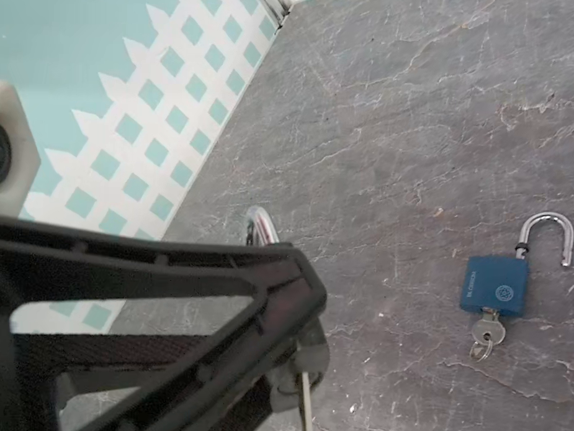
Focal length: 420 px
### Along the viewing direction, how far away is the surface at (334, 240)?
Around 386 millimetres.

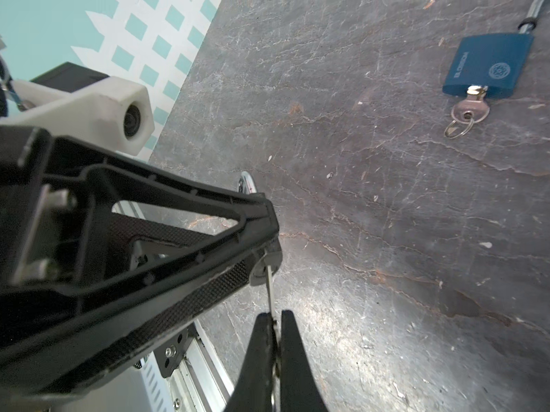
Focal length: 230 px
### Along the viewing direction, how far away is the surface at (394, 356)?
Around 159 millimetres.

